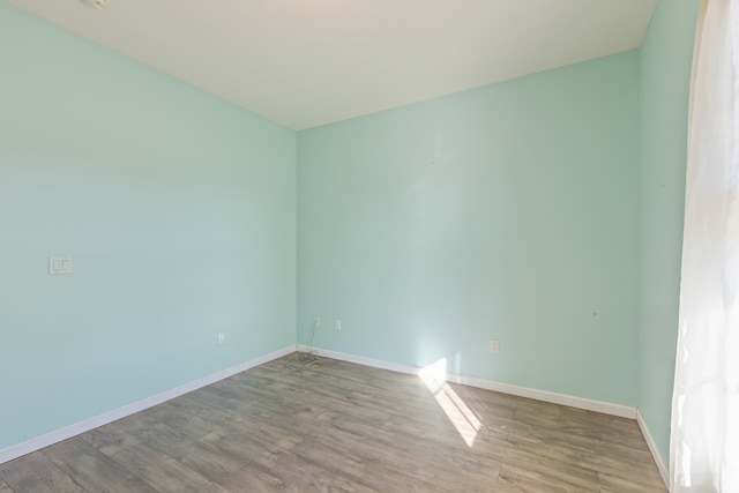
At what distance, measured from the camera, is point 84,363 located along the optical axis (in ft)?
7.08

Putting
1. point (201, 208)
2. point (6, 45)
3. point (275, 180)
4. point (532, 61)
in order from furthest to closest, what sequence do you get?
1. point (275, 180)
2. point (201, 208)
3. point (532, 61)
4. point (6, 45)

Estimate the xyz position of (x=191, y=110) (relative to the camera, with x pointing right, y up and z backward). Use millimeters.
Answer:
(-1609, 1229, -2789)

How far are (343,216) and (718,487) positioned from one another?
10.3ft

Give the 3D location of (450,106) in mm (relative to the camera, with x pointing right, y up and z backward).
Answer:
(773, 1327, -2938)

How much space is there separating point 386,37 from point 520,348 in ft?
8.69

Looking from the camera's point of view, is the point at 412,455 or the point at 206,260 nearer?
the point at 412,455

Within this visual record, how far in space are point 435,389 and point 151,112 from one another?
338 centimetres

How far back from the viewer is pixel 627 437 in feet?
6.72

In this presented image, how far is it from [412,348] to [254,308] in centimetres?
175

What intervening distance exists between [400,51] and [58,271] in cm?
281

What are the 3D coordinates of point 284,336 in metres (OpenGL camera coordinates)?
(-1.03, -1.09, -3.75)

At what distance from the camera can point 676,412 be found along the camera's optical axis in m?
1.16

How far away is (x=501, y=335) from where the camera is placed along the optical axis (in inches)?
107

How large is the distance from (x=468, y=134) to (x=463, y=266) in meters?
1.22

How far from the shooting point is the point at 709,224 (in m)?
1.01

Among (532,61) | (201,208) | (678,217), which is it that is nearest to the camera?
(678,217)

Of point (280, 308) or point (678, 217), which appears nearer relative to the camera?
point (678, 217)

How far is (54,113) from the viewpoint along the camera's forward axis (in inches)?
80.1

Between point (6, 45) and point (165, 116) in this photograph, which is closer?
point (6, 45)

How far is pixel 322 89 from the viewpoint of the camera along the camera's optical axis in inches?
113

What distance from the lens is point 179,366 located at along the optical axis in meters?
2.71

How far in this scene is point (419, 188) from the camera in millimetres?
3104
